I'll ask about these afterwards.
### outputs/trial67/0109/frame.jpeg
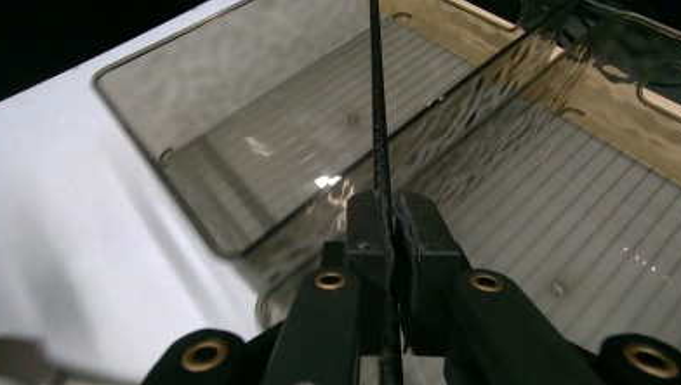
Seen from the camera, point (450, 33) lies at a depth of 0.321 m.
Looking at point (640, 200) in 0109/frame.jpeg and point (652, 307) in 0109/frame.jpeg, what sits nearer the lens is point (652, 307) in 0109/frame.jpeg.
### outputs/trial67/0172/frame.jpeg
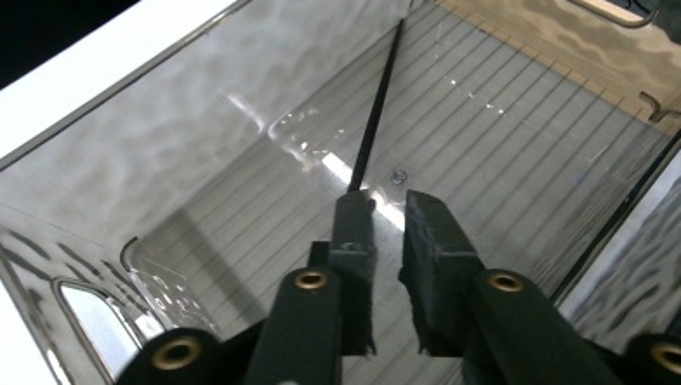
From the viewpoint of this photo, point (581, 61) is 0.205 m away.
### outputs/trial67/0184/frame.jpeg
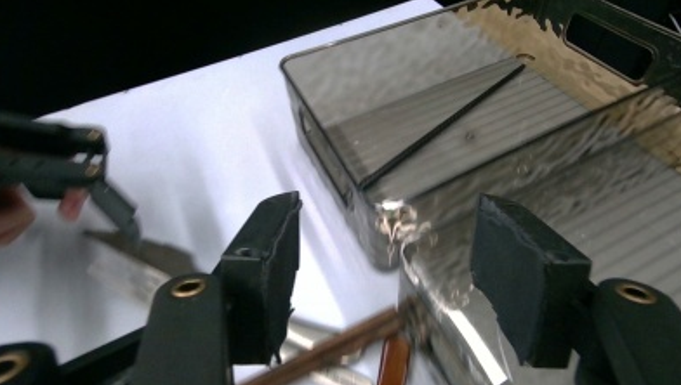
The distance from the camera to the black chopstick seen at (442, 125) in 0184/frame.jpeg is 0.326 m.
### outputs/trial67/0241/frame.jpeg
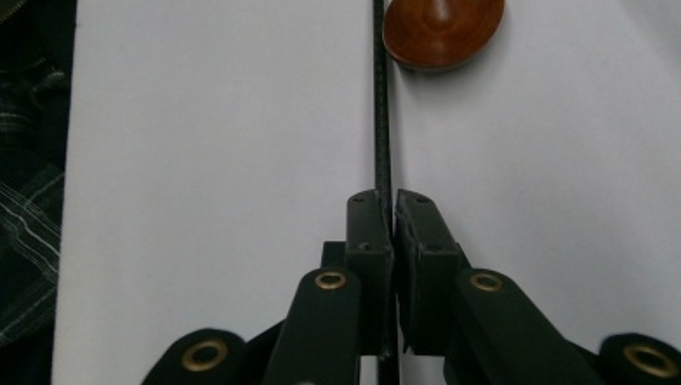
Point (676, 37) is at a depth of 0.138 m.
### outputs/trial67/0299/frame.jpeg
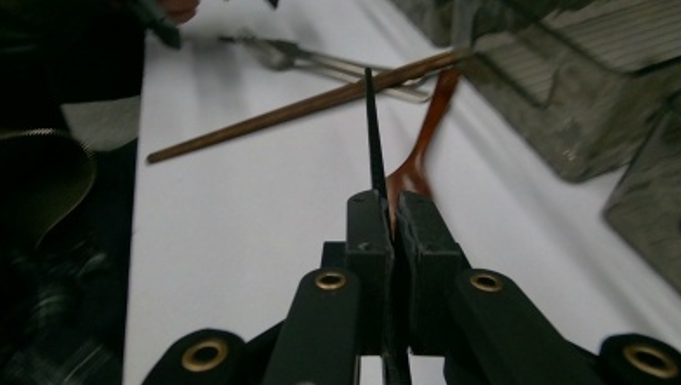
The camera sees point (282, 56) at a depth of 0.353 m.
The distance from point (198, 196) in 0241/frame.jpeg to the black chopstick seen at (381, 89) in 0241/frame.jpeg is 0.077 m.
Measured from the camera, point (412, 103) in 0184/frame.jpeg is 0.349 m away.
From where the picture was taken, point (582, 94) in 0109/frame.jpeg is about 0.254 m away.
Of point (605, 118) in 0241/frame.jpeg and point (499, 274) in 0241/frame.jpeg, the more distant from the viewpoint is point (605, 118) in 0241/frame.jpeg.
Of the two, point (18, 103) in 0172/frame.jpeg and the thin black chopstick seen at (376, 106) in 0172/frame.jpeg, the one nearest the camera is the thin black chopstick seen at (376, 106) in 0172/frame.jpeg.
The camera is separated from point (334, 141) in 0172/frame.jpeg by 0.206 m.
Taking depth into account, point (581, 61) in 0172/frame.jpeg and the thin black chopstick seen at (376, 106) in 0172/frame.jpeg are 0.116 m apart.
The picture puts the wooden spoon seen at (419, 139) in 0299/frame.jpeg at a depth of 0.247 m.
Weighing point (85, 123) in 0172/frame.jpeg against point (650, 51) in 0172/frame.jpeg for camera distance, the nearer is point (85, 123) in 0172/frame.jpeg.
